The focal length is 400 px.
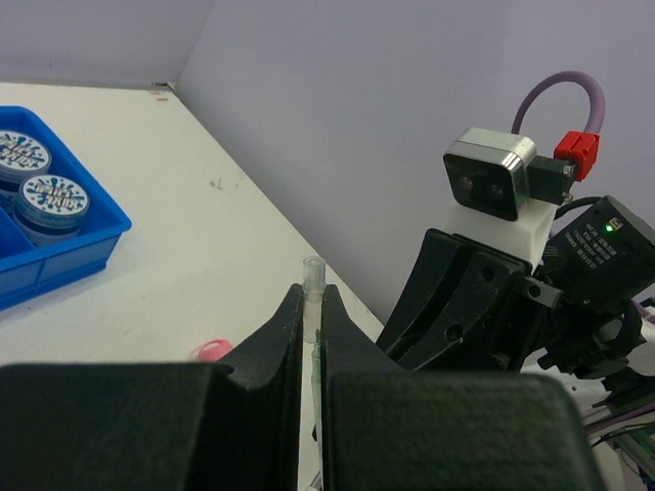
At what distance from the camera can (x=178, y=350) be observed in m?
0.476

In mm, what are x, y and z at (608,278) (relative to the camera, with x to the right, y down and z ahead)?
(165, 18, 237)

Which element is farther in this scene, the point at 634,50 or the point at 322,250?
the point at 322,250

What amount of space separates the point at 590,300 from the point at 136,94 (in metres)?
0.806

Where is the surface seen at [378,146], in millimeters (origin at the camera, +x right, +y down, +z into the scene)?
(80, -185, 723)

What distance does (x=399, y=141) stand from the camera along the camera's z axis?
2.309 feet

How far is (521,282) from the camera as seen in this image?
202 millimetres

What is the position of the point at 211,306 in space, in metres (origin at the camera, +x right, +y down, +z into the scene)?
(-0.169, 0.080, 0.549)

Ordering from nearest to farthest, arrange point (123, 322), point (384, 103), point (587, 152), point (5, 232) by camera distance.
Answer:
1. point (587, 152)
2. point (5, 232)
3. point (123, 322)
4. point (384, 103)

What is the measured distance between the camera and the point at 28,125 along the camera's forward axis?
455 mm

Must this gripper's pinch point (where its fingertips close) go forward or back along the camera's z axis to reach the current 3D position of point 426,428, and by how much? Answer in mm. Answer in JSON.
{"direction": "back", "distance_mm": 115}

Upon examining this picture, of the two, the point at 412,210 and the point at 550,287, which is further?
the point at 412,210

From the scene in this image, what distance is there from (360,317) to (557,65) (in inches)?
24.68

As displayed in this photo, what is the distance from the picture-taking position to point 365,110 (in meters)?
0.715

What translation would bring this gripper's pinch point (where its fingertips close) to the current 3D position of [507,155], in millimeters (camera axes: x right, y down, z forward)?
(92, -69, 44)

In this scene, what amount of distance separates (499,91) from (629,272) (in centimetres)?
46.9

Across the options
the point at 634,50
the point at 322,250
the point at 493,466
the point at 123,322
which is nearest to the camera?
the point at 493,466

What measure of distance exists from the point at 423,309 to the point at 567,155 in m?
0.103

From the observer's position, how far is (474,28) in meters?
0.607

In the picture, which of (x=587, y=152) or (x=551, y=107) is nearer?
(x=587, y=152)

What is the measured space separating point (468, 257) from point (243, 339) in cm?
15.5

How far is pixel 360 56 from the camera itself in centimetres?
69.4

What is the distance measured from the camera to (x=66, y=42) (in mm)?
637

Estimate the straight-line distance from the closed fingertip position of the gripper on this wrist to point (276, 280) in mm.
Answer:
522

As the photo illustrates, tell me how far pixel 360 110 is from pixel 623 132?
405mm

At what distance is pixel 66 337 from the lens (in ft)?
1.340

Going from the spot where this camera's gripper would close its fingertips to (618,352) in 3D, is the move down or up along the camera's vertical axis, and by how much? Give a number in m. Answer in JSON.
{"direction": "down", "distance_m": 0.052}
